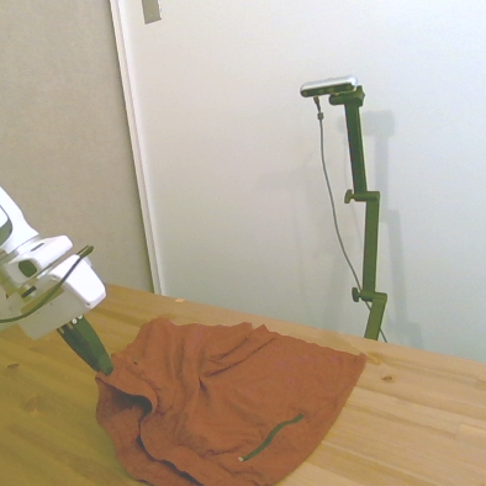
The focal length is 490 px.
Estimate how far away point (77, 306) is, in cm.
65.4
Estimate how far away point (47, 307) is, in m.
0.698
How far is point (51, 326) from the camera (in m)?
0.718
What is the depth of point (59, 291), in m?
0.661
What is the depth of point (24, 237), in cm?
67.7
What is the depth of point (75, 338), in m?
0.710
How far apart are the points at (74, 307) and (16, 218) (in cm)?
15.0
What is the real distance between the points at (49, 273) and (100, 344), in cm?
14.8
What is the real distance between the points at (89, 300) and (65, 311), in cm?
5.8
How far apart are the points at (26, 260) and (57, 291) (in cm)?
6.1
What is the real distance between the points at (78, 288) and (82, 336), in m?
0.101
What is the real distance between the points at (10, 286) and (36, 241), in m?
0.072
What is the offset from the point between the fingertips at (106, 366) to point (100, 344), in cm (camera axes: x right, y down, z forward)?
-0.8, -3.5, -0.7
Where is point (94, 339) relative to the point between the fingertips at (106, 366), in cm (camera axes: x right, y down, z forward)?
-1.6, -4.3, -1.3
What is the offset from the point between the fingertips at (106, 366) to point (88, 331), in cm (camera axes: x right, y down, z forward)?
-2.4, -5.7, -1.7
